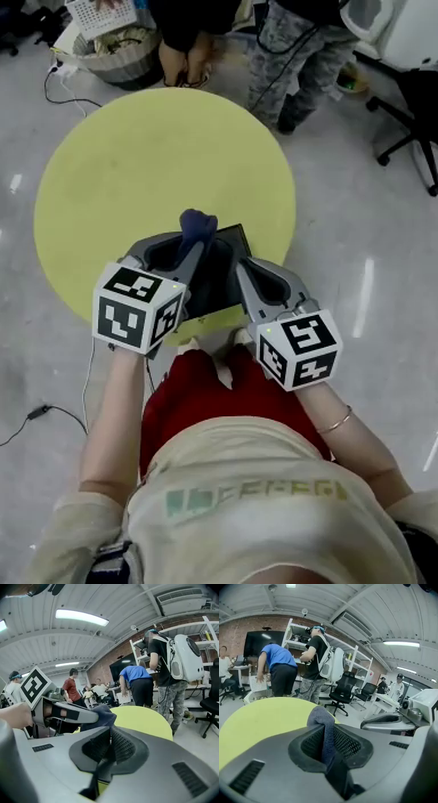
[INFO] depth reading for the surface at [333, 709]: 188.7 cm
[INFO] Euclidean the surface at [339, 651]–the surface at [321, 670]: 30.2 cm
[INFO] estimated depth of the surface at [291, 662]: 74.2 cm
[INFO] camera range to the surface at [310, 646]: 62.4 cm
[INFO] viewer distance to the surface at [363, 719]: 177.6 cm
